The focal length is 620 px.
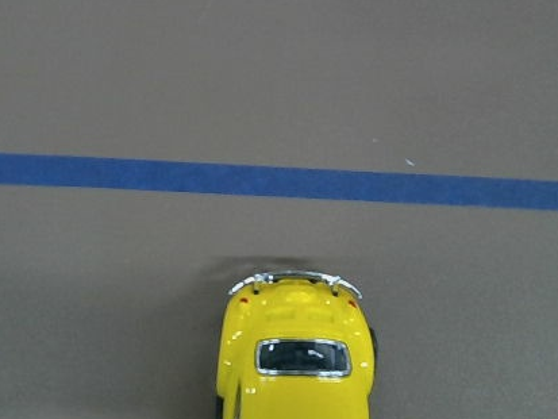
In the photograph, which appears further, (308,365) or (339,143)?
(339,143)

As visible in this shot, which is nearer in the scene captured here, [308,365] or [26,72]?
[308,365]

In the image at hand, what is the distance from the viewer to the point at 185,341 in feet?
0.663

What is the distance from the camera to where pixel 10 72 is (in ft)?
0.670

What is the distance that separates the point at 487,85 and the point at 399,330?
3.50 inches

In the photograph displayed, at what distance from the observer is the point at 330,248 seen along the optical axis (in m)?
0.209

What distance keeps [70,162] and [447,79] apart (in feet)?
0.428

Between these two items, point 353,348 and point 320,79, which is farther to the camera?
point 320,79

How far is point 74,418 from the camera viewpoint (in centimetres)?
19.7

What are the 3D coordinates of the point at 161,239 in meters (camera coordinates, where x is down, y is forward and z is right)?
(0.010, 0.204, -0.039)

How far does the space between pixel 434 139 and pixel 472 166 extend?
0.62 inches

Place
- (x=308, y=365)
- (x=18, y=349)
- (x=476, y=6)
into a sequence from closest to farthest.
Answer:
(x=308, y=365) → (x=18, y=349) → (x=476, y=6)

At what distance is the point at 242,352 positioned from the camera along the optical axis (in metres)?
0.169

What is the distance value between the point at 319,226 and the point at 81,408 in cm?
9.8

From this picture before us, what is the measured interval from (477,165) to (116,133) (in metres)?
0.122

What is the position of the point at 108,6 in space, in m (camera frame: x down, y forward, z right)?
(-0.068, 0.209, -0.057)

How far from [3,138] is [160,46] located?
0.060 meters

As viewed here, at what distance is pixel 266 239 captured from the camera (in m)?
0.207

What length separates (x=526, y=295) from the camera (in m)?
0.214

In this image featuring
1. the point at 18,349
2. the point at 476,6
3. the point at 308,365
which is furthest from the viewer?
the point at 476,6

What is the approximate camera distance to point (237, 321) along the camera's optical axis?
17.7cm

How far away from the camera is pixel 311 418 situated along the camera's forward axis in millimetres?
157

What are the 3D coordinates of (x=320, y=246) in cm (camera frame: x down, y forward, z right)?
(1.2, 20.8, 1.4)
